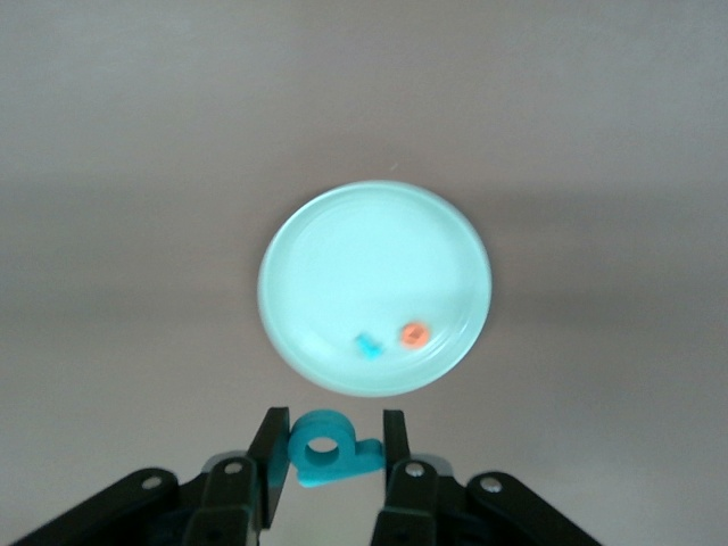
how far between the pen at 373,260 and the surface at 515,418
I don't see the pen anywhere in the frame.

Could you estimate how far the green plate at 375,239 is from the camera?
about 38.5 centimeters

